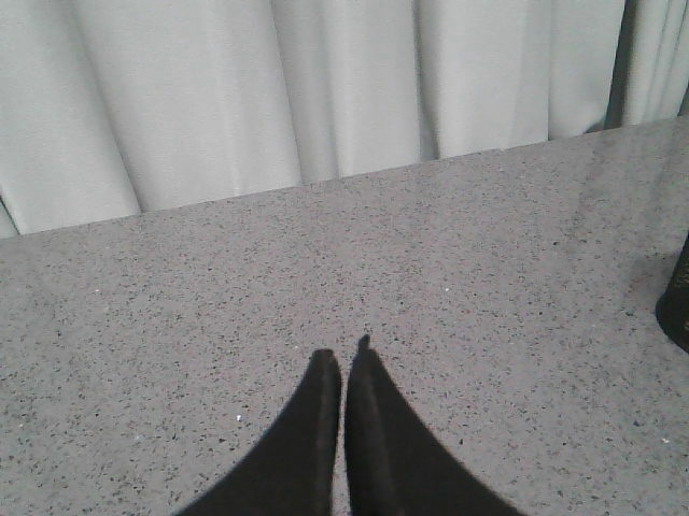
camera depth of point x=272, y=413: 12.4 inches.
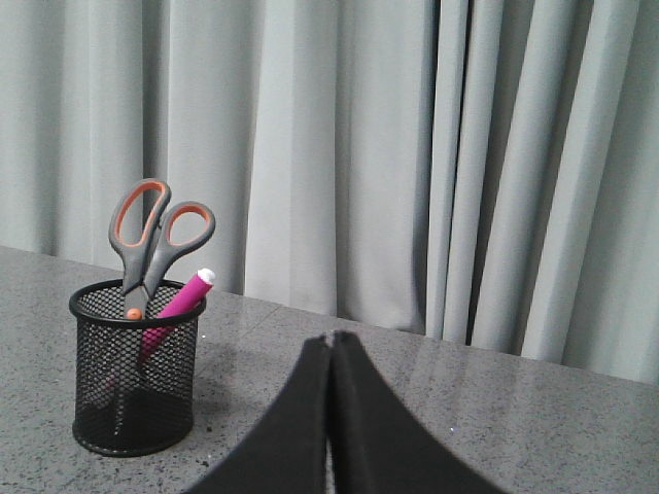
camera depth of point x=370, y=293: 26.5 inches.
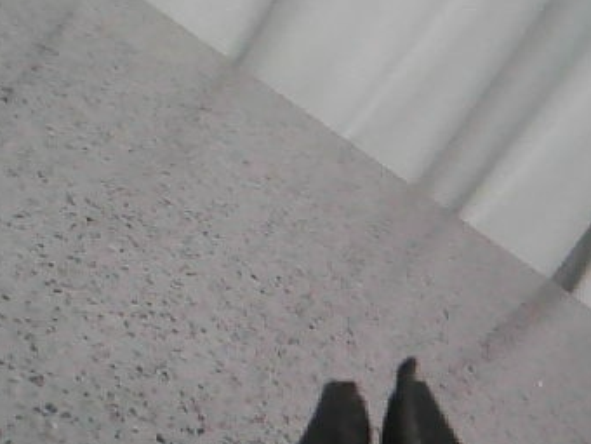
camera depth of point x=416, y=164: 24.4 inches.
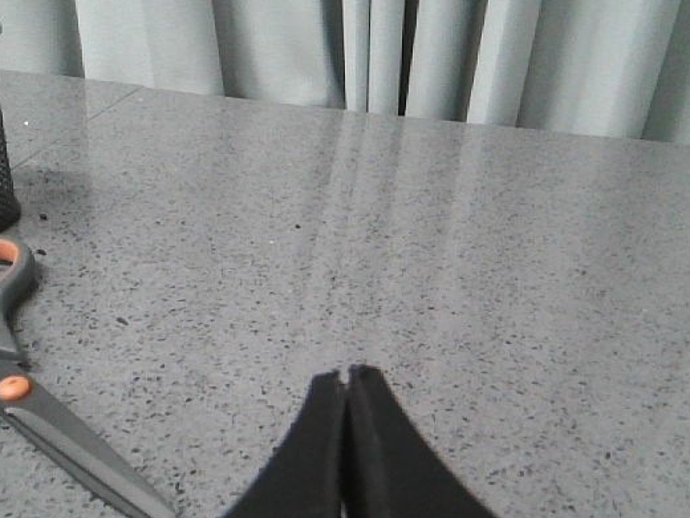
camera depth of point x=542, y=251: 14.3 inches.
